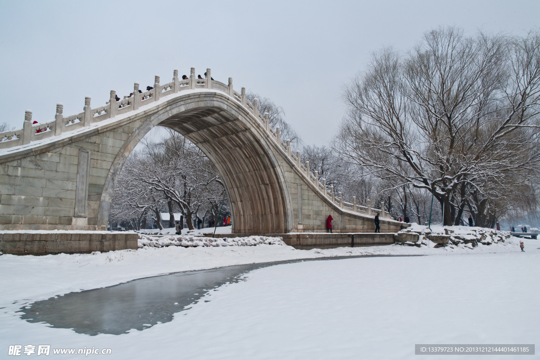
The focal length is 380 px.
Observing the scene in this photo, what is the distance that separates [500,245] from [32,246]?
24605 millimetres

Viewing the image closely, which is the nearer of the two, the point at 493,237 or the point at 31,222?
the point at 31,222

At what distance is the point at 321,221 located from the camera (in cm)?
2305

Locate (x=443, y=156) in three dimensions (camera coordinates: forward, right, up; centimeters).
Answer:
(2320, 1057, 144)

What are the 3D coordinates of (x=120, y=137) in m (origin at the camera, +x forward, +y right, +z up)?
(14.20, -5.56, 1.57)

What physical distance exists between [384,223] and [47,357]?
23069mm

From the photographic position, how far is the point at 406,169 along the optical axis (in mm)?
31125

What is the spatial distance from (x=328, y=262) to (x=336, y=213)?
10800 millimetres

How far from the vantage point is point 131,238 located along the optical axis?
495 inches

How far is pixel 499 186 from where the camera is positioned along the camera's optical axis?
77.8ft

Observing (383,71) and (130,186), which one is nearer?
(383,71)

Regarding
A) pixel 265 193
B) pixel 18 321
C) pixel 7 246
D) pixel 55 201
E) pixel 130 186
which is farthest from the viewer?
pixel 130 186

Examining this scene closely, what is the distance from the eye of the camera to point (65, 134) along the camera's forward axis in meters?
12.5

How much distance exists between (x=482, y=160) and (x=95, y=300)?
22.7 meters

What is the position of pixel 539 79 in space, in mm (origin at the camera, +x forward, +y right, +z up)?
(21812, 15388, 5727)

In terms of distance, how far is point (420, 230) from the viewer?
23.5m

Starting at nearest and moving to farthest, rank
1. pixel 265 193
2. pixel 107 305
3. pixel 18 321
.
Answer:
pixel 18 321
pixel 107 305
pixel 265 193

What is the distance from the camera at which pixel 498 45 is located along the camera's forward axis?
23062 mm

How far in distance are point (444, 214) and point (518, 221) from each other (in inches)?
401

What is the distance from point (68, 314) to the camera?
540cm

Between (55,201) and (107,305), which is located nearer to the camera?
(107,305)

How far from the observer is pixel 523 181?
22969mm

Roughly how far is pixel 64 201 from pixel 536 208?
27.9 m
